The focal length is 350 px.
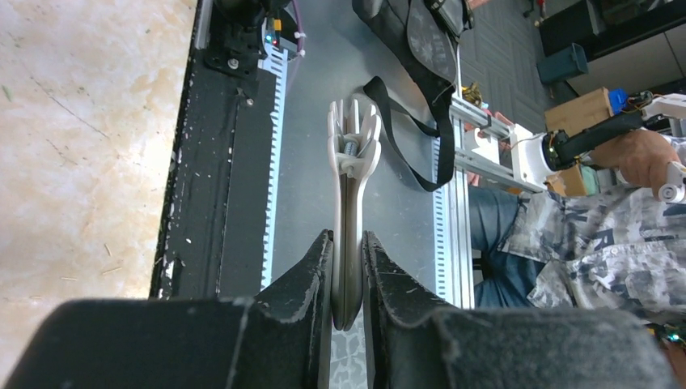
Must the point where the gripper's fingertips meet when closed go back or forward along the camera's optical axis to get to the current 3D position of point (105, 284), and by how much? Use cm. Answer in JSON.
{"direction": "forward", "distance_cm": 18.9}

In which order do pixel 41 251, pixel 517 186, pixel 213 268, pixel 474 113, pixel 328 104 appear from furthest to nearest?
pixel 517 186 → pixel 474 113 → pixel 328 104 → pixel 213 268 → pixel 41 251

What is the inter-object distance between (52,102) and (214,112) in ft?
0.521

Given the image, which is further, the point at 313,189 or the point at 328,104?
the point at 328,104

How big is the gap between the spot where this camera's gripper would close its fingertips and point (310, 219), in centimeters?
35.7

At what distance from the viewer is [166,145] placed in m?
0.398

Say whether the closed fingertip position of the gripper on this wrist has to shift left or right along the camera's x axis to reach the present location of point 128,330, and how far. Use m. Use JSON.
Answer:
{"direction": "left", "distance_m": 0.021}

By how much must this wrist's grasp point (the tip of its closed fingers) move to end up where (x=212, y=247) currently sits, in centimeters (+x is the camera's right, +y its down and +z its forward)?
(-16.0, 4.3, 25.9)

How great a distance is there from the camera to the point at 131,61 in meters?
0.389

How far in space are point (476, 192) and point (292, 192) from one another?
0.671 metres

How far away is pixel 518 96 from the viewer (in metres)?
3.070

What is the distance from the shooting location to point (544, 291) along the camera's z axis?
0.955 meters

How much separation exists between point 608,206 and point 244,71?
1.018m

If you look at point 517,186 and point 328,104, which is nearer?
point 328,104

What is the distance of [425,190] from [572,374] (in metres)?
0.658

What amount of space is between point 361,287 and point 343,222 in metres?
0.028

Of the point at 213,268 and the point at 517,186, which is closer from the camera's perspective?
the point at 213,268

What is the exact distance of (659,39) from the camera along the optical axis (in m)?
3.263

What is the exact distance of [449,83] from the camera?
0.692m

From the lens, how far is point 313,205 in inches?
20.07

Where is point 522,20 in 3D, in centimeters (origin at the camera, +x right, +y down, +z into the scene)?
(178.7, -177.9, 354.8)

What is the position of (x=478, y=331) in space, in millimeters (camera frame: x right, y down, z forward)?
(12, 13, 32)

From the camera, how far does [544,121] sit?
341.5 centimetres

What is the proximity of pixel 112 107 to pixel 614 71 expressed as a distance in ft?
14.982

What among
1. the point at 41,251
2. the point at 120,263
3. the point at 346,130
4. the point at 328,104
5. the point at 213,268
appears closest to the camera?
the point at 346,130

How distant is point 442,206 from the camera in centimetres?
71.1

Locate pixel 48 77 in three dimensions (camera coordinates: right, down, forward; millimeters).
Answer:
(-295, -115, 339)
